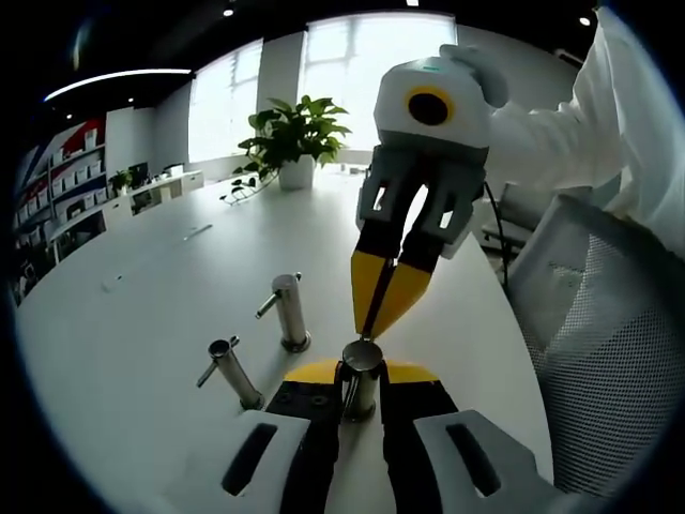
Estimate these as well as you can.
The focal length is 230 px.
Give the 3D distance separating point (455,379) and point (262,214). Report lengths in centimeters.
~51 cm
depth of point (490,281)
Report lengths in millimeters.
Roughly 284 mm from the viewpoint.
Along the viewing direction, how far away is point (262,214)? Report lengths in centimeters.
It's 50 cm away.
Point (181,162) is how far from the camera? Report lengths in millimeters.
Approximately 2956 mm.
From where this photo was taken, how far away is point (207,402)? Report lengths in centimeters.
Roughly 12 cm.
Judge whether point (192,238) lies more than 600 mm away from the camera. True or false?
false
